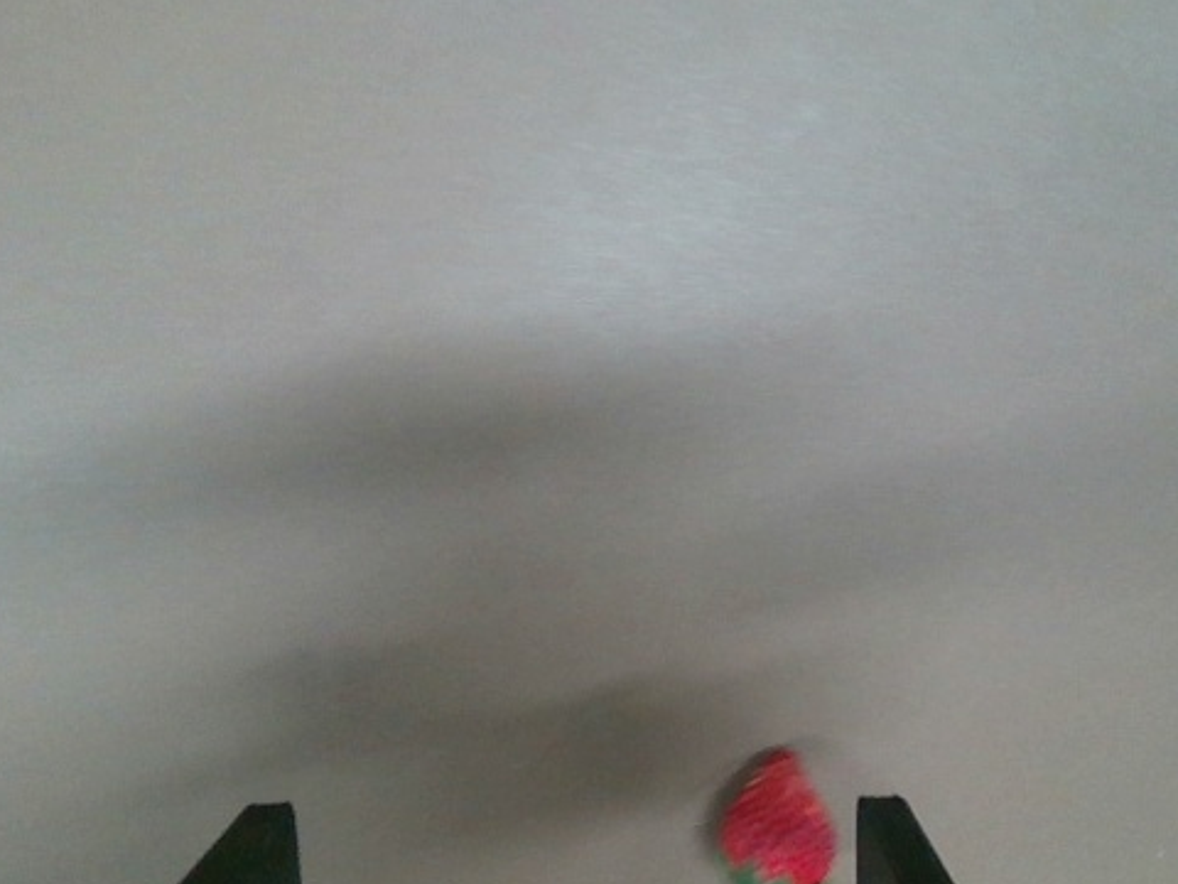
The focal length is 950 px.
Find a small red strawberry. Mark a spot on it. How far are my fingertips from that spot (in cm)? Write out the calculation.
Where the fingertips would meet: pixel (579, 816), depth ≈ 16.4 cm
Small red strawberry: pixel (774, 833), depth ≈ 23.9 cm
Ahead = object depth − fingertip depth = 23.9 − 16.4 = 7.5 cm
Right of the fingertips ≈ 4.4 cm
Down from the fingertips ≈ 3.2 cm
Distance = √(ahead² + right² + down²) = √(7.5² + 4.4² + 3.2²) = 9.3 cm
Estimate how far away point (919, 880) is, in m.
0.121
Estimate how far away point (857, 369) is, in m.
0.242
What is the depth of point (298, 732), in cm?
24.9
